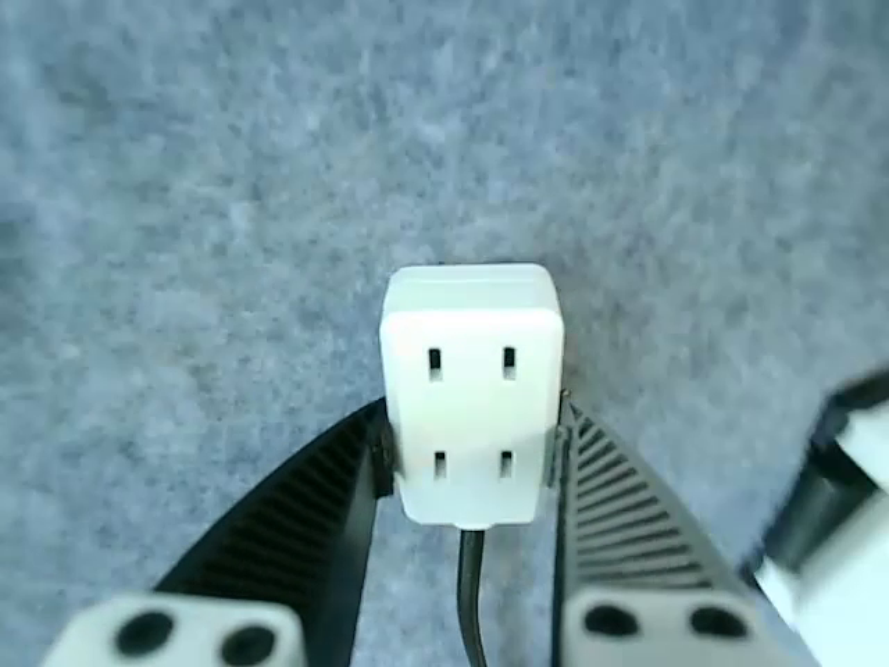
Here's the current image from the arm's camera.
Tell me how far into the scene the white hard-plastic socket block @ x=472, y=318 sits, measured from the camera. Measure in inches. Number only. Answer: 4.1
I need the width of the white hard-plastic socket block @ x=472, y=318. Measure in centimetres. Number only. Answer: 3.1
